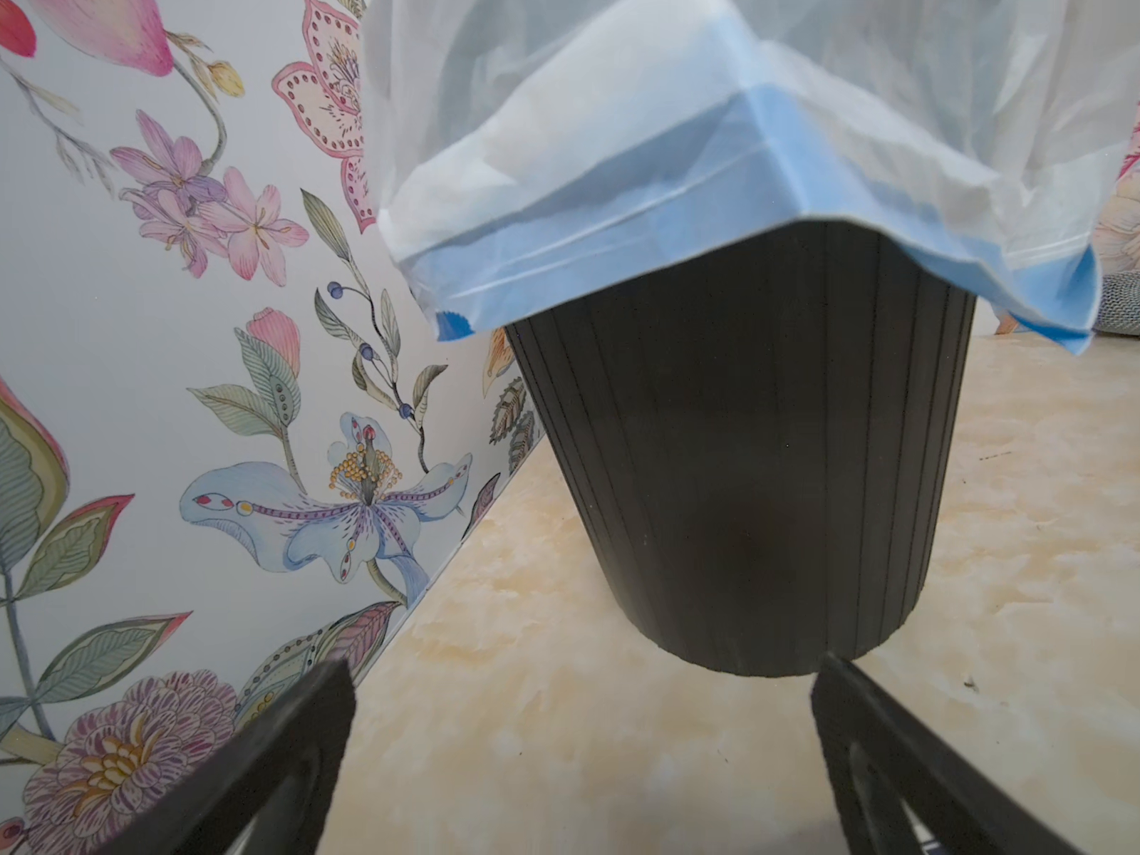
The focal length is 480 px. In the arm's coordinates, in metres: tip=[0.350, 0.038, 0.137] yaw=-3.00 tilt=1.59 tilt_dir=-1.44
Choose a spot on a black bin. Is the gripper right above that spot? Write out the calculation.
Black bin: at (744, 474)
Spot straight below the gripper: below the picture
Error right in the picture ≈ 0.053 m
Error up in the picture ≈ 0.077 m
Picture right, in the arm's axes = (cos(yaw), sin(yaw)) = (cos(-3.00), sin(-3.00)) = (-0.990, -0.141)
Picture up, in the arm's axes = (-sin(yaw), cos(yaw)) = (0.141, -0.990)
Move = error right × picture right + error up × picture up = 0.053 × (-0.990, -0.141) + 0.077 × (0.141, -0.990) = (-0.042, -0.084) m
New position = tip + move = (0.350, 0.038) + (-0.042, -0.084) = (0.308, -0.046) m
Length of the move = √((-0.042)² + (-0.084)²) = 0.094 m
Lined up (within 0.02 m)? 0.094 ≥ 0.02, so no
